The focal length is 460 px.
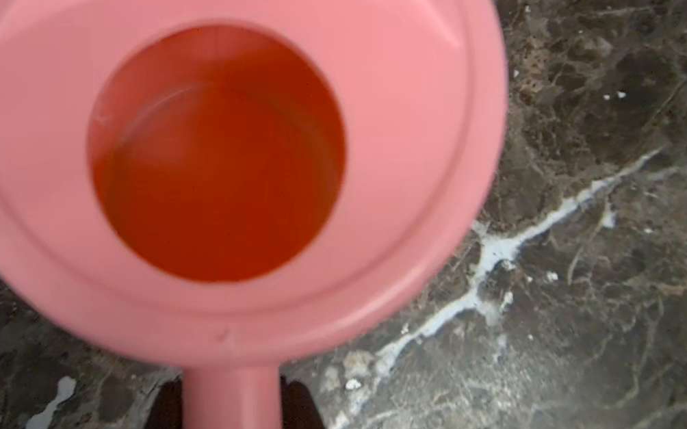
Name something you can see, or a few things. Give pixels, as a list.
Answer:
- pink watering can (214,63)

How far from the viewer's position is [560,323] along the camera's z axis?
247 mm

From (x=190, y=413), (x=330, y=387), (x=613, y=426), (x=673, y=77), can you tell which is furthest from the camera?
(x=673, y=77)

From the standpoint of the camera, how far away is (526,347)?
241 mm

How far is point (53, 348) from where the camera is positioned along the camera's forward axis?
0.194 m

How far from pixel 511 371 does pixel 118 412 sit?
0.572 feet

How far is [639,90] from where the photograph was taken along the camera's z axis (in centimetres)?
27.4

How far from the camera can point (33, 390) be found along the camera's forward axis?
191mm

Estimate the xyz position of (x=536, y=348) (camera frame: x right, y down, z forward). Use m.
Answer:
(0.081, 0.053, 0.243)

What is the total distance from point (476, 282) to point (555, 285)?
0.036 m

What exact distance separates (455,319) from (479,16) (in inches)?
7.16

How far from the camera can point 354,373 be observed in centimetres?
22.3

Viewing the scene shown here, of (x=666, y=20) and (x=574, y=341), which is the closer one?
(x=574, y=341)

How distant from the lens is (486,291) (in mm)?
241

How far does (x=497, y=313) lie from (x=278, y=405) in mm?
187

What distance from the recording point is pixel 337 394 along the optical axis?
0.220m

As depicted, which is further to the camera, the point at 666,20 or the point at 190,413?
the point at 666,20

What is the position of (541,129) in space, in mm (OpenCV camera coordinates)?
(96, -43, 259)
